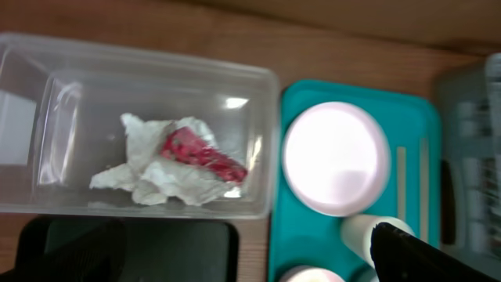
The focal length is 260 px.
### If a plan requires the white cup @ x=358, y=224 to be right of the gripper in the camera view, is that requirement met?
Yes.

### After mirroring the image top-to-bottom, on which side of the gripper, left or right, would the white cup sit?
Right.

